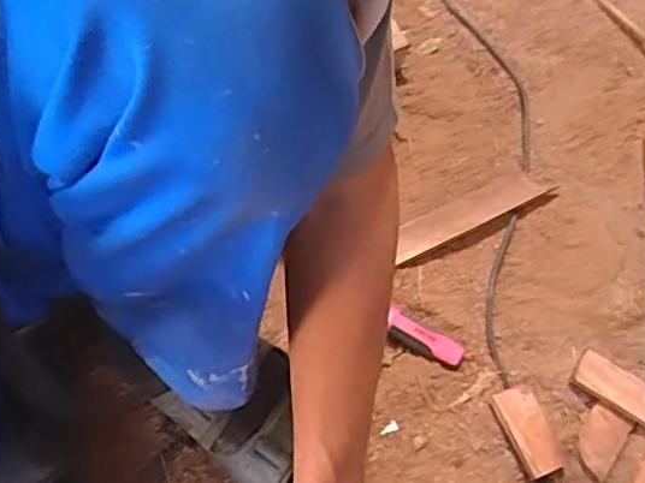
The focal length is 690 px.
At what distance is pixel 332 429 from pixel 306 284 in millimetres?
96

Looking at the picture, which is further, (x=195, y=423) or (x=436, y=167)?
(x=436, y=167)

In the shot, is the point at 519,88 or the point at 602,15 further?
the point at 602,15

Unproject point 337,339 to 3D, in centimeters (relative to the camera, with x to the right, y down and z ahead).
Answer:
(1.0, 6.2, 43.6)

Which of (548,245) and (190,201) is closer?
(190,201)

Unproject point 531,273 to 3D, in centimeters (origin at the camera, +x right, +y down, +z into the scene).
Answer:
(22.0, 3.4, 71.4)

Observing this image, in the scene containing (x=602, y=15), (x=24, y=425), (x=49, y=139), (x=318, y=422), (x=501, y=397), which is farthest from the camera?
(x=602, y=15)

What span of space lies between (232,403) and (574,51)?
0.719m

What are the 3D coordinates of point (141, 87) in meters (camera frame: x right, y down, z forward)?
(-0.052, -0.045, 0.201)

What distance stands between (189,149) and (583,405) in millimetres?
535

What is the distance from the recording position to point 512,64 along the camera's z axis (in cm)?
89.7

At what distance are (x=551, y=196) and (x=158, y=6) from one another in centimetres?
65.7

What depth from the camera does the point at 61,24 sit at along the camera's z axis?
0.651 ft

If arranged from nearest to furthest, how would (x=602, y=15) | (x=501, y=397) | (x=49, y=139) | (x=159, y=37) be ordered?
(x=159, y=37) < (x=49, y=139) < (x=501, y=397) < (x=602, y=15)

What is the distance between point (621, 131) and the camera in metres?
0.853

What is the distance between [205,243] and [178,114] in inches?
2.93

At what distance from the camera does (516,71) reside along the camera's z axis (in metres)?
0.890

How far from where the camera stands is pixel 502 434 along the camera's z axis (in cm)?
61.2

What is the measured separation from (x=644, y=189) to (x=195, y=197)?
0.689 meters

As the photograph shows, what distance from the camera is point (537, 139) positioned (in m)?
0.819

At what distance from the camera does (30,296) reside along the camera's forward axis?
46.0 centimetres

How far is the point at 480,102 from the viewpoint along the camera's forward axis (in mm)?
869

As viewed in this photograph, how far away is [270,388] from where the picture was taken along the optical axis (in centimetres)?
55.4
